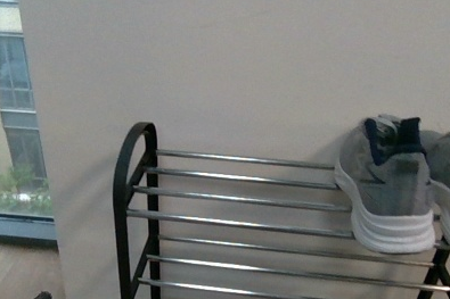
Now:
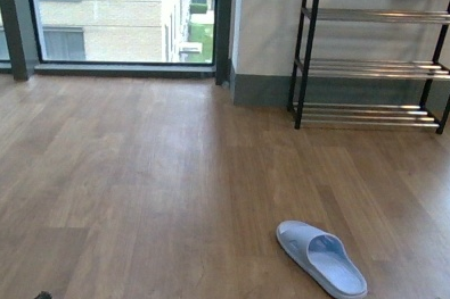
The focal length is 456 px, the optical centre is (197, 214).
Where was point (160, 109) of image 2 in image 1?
hidden
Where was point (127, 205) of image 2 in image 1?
hidden
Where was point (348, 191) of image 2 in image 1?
hidden
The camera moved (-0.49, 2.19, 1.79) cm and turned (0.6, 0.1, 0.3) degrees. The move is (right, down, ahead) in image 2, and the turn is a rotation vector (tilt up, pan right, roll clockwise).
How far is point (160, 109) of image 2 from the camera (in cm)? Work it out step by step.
Match in image 1: hidden, so can't triangulate
Estimated depth ≈ 170.7 cm
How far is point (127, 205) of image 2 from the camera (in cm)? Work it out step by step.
Match in image 1: hidden, so can't triangulate
Estimated depth ≈ 110.5 cm
